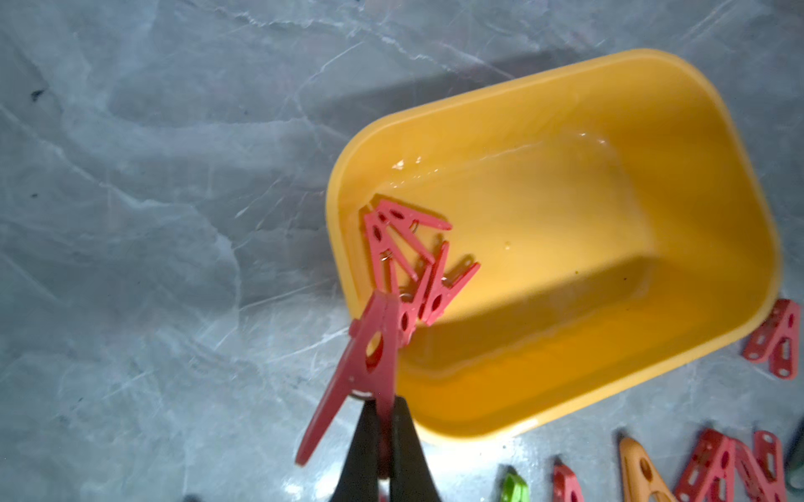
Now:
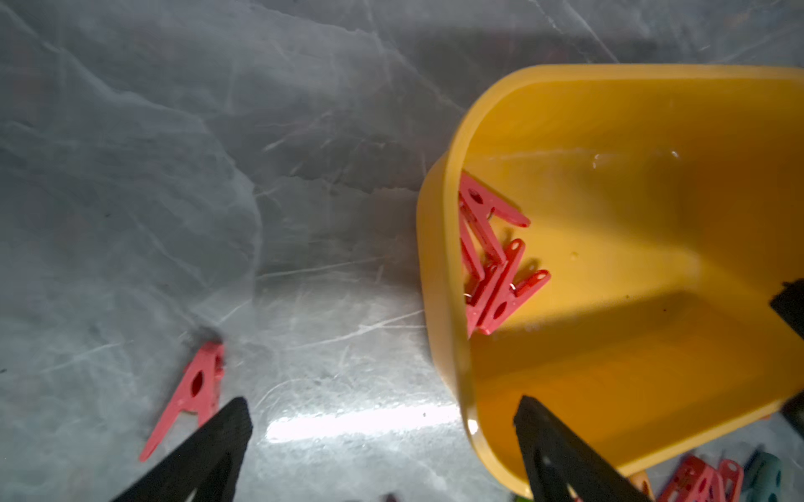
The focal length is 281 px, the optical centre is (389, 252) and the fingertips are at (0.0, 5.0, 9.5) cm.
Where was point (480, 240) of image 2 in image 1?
[413, 248]
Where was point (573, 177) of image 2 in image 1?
[492, 178]
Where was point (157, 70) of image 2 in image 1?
[163, 182]
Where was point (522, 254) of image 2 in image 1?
[448, 252]
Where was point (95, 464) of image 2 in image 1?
[139, 465]
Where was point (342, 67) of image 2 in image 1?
[284, 147]
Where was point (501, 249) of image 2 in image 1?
[430, 252]
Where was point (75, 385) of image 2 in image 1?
[124, 406]
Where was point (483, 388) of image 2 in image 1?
[437, 376]
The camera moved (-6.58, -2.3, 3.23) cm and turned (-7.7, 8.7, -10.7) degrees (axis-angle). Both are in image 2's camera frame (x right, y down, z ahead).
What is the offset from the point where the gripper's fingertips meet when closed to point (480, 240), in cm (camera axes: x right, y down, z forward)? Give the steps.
In image 1: (413, 248)
Lens distortion: small
Without the rotation = (413, 248) rotated by (7.7, -8.7, 10.7) degrees = (374, 211)
Parallax in x = 374 − 480 = -106 px
Pixels from centre = 374 − 389 = -15 px
Depth = (focal length × move right − pixels from centre × move ahead) ÷ parallax = (281 × (-6.58) − (-15) × 3.23) ÷ (-106) = (-1848.98 − (-48.45)) ÷ (-106) = -1800.53 ÷ (-106) = 17.0 cm
Right of the camera = (x − centre x) × depth ÷ focal length = (480 − 389) × 17.0 ÷ 281 = 5.5 cm
Down from the camera = (y − centre y) × depth ÷ focal length = (240 − 252) × 17.0 ÷ 281 = -0.7 cm
From the fingertips = (right, down, depth) − fingertips = (5.5, -0.7, 17.0) − (0.0, 5.0, 9.5) = (5.5, -5.7, 7.5) cm
If I closed now, would that point be between the fingertips? no
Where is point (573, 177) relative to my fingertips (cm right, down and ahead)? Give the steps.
In image 1: (492, 178)
Lens distortion: small
Without the rotation = (492, 178) rotated by (7.7, -8.7, 10.7) degrees = (464, 157)
Parallax in x = 464 − 573 = -109 px
Pixels from centre = 464 − 389 = 75 px
Depth = (focal length × move right − pixels from centre × move ahead) ÷ parallax = (281 × (-6.58) − 75 × 3.23) ÷ (-109) = (-1848.98 − 242.25) ÷ (-109) = -2091.23 ÷ (-109) = 19.2 cm
Right of the camera ≈ 12.6 cm
Down from the camera ≈ -4.8 cm
From the fingertips = (right, down, depth) − fingertips = (12.6, -4.8, 19.2) − (0.0, 5.0, 9.5) = (12.6, -9.8, 9.7) cm
If I closed now, would that point be between the fingertips? no
